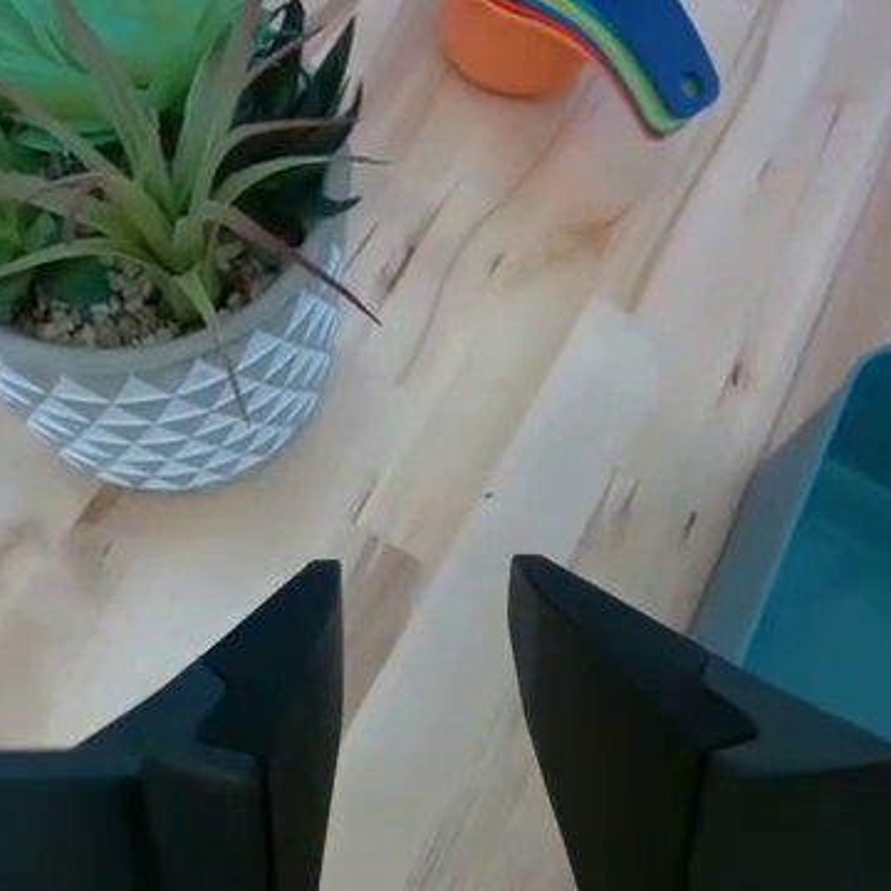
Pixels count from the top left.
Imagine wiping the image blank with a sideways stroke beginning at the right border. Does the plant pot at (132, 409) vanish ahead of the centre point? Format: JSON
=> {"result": "no"}
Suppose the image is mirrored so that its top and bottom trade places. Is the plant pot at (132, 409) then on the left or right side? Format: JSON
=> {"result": "left"}
